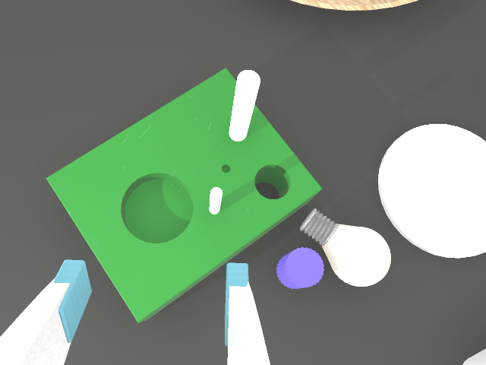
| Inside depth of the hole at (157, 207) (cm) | 1 |
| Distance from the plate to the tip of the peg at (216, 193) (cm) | 4 |
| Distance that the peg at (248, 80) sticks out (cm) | 6 |
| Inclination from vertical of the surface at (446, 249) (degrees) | 90 |
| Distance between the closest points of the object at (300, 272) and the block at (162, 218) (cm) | 2 |
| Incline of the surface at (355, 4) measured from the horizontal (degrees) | 31 |
